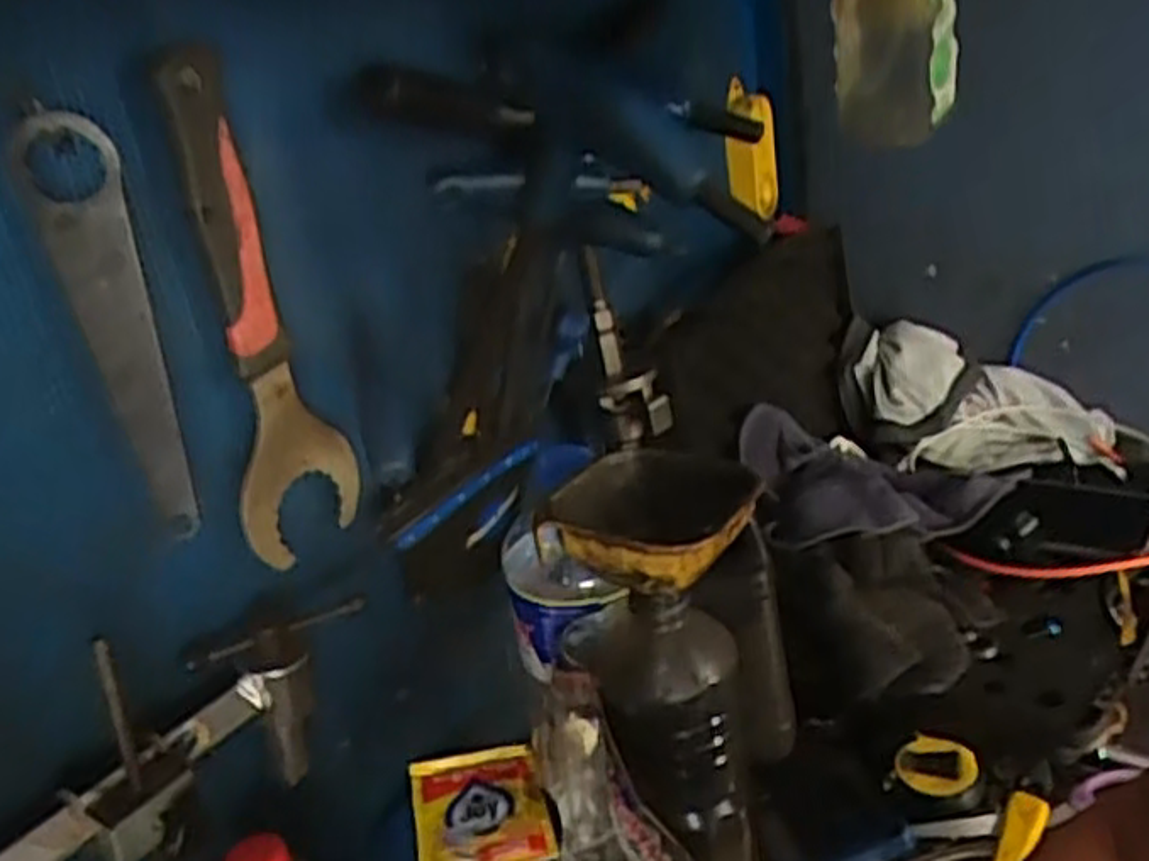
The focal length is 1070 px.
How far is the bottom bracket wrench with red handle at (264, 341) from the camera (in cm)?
52.0
